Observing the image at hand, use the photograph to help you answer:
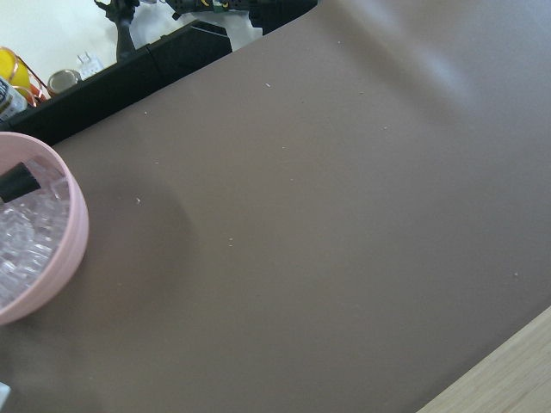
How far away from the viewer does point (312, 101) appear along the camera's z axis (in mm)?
506

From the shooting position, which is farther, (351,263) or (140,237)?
(140,237)

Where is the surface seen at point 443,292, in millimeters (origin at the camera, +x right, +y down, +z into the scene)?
(170, 85, 405)

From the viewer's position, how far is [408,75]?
51.2 centimetres

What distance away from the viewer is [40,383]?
1.306 feet

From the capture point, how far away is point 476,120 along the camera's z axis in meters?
0.480

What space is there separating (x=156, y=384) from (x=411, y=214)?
0.317 metres

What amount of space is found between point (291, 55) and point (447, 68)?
7.94 inches

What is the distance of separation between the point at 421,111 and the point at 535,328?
0.267 meters

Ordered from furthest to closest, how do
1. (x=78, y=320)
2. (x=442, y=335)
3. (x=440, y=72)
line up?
(x=440, y=72), (x=78, y=320), (x=442, y=335)

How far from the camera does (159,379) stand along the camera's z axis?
0.392 metres

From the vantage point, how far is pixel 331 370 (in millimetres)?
385

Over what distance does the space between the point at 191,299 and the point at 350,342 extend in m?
0.168

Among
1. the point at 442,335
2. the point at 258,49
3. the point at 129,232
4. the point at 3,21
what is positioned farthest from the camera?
the point at 3,21

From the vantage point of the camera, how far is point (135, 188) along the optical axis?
1.563 feet

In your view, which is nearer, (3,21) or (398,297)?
(398,297)

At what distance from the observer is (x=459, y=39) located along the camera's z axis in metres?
0.528

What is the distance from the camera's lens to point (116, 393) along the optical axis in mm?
390

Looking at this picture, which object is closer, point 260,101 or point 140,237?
point 140,237

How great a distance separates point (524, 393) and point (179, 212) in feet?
1.272

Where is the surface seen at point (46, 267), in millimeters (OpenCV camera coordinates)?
(-209, 53, 365)

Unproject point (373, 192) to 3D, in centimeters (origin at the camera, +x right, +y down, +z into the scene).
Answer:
(11.0, -1.9, 45.3)

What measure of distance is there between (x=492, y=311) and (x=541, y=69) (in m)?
0.321
